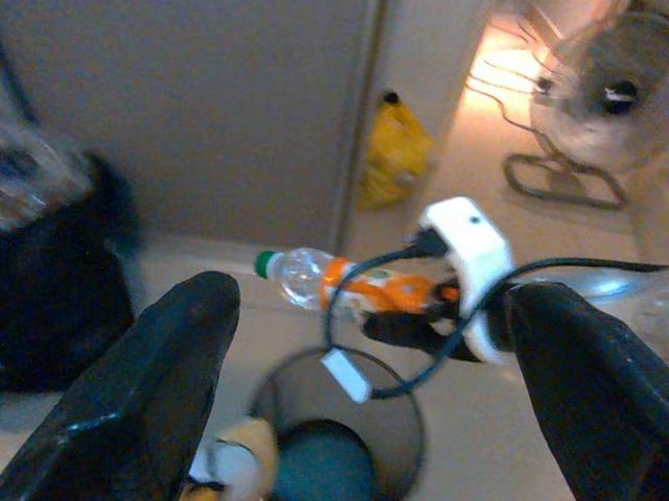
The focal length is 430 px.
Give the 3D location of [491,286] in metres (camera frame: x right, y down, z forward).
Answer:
(0.092, 0.022, 0.256)

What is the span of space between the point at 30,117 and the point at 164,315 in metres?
1.028

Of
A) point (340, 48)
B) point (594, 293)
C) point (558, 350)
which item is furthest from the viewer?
point (340, 48)

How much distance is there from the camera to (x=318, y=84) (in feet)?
2.646

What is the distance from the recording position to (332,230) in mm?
1040

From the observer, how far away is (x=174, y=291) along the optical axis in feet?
0.269

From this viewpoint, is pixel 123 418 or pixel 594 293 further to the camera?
pixel 594 293

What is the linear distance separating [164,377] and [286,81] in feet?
2.682

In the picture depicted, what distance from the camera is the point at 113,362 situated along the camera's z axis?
0.212ft

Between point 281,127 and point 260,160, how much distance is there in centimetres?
9.1

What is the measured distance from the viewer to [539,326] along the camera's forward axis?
8.7 cm

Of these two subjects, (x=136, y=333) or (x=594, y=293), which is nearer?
(x=136, y=333)

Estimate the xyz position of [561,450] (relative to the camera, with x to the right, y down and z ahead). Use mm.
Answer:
(43, 38, 81)

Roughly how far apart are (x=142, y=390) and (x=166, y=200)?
1.020 m

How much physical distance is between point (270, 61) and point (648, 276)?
28.26 inches

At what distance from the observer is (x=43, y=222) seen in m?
0.764

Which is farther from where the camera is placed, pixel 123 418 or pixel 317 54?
pixel 317 54

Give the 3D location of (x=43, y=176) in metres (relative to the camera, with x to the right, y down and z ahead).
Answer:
(-0.554, -0.137, 0.796)

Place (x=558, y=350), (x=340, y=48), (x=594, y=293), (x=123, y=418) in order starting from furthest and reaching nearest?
(x=340, y=48), (x=594, y=293), (x=558, y=350), (x=123, y=418)

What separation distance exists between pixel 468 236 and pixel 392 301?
8.7 centimetres

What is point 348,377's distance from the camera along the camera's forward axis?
224 mm

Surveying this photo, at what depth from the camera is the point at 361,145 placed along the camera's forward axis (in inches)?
35.07

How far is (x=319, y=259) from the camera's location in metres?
0.378
